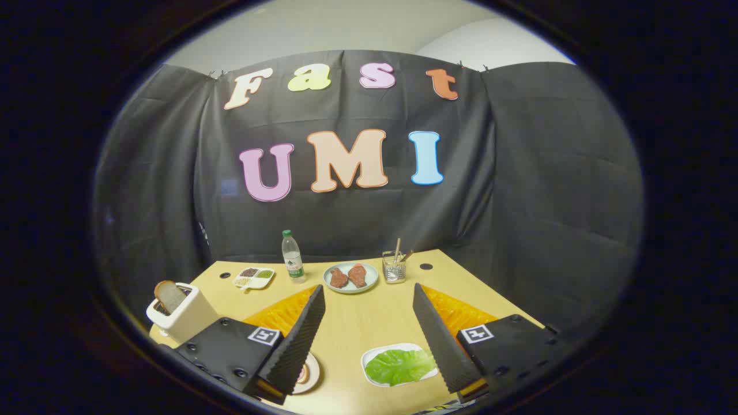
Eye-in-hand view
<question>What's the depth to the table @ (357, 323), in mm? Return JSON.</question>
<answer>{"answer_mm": 444}</answer>
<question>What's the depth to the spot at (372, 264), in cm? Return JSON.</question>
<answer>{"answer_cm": 81}</answer>
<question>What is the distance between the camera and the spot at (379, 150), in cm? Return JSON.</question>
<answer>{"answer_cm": 87}</answer>
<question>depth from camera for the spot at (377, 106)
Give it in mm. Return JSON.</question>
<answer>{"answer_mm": 810}</answer>
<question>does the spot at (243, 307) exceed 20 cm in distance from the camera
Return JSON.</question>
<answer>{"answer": true}</answer>
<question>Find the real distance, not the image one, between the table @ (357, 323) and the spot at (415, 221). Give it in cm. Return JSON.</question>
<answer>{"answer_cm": 66}</answer>
